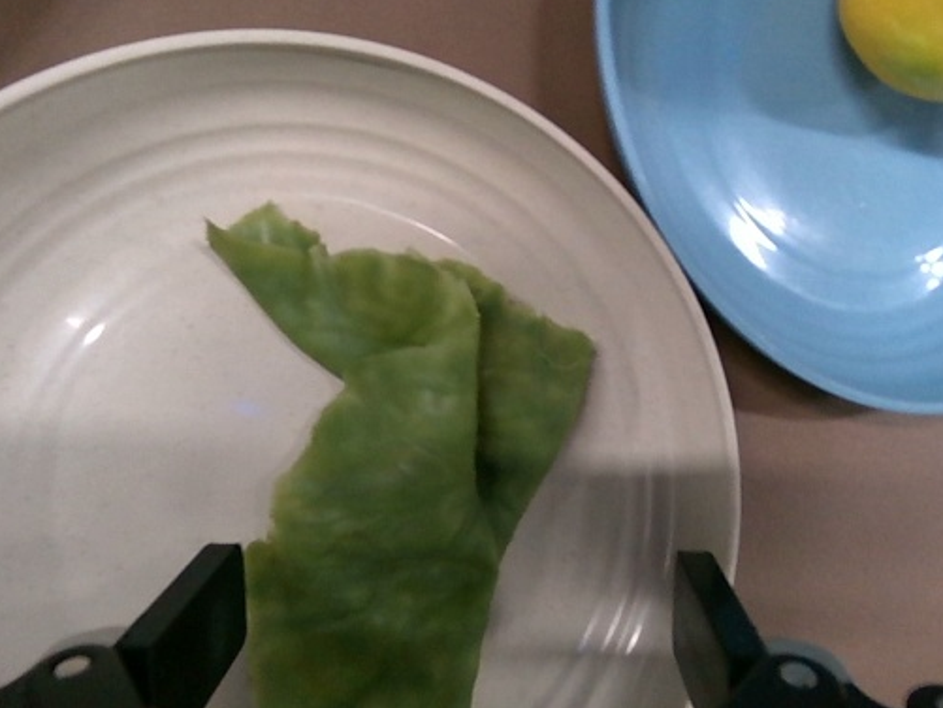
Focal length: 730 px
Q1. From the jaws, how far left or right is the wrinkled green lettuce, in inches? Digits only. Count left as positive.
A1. +0.4

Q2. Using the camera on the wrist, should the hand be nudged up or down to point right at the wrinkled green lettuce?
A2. up

